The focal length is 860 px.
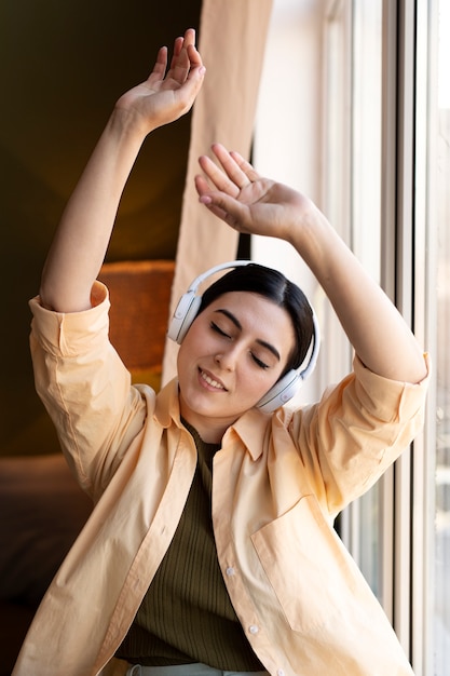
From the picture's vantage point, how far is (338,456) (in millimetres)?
1321

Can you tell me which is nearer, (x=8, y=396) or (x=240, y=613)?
(x=240, y=613)

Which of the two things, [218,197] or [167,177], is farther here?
[167,177]

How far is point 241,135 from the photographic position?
88.0 inches

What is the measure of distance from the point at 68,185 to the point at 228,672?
5.17 feet

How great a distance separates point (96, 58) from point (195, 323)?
4.50 ft

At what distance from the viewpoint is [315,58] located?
110 inches

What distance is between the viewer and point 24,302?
2465 millimetres

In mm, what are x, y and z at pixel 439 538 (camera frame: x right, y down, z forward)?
(397, 370, 1596)

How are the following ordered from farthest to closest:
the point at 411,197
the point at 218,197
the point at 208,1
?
1. the point at 208,1
2. the point at 411,197
3. the point at 218,197

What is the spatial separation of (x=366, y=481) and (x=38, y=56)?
5.51ft

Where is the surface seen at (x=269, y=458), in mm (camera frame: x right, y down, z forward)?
(71, 194, 1394)

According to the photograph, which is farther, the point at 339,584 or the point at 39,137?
the point at 39,137

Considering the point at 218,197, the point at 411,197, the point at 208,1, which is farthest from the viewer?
the point at 208,1

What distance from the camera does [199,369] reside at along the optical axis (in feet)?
4.49

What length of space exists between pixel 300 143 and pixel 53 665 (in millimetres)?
1882

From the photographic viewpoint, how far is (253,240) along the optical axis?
2678mm

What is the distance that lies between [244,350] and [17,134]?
1404 mm

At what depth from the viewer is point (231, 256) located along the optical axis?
231cm

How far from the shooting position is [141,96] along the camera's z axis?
4.25ft

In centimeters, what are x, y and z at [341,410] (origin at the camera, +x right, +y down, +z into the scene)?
(18, 11, 132)

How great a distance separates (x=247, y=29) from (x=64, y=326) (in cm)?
122

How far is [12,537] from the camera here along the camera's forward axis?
7.97ft
